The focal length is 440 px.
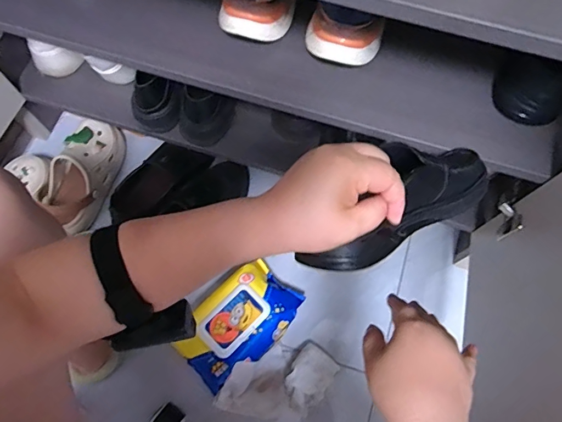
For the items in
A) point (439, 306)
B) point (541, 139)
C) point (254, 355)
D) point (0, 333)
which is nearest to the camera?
point (0, 333)

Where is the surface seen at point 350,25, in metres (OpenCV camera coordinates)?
(0.082, -0.219, 0.516)

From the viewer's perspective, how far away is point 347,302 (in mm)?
780

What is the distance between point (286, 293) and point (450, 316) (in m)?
0.29

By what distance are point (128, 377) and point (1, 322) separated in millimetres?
507

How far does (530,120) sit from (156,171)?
0.60 meters

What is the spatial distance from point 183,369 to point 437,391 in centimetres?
54.6

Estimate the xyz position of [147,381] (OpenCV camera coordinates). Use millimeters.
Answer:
(-228, 290, 744)

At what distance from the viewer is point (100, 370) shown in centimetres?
73.3

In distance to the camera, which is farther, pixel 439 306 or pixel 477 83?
pixel 439 306

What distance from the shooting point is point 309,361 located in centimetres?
71.7

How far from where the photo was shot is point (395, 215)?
0.34 m

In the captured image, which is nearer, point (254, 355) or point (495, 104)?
point (495, 104)

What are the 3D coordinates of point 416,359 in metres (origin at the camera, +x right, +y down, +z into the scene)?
(0.103, 0.113, 0.332)

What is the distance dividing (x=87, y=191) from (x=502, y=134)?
67.7 cm

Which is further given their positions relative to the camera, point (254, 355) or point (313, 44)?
point (254, 355)

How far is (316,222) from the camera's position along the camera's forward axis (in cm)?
31.9

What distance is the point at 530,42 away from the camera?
0.35 metres

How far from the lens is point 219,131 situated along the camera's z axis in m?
0.72

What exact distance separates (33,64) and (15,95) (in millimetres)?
63

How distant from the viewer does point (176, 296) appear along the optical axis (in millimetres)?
352

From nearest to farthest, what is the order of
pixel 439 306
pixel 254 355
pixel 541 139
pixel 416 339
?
1. pixel 416 339
2. pixel 541 139
3. pixel 254 355
4. pixel 439 306

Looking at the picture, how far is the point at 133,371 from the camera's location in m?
0.75
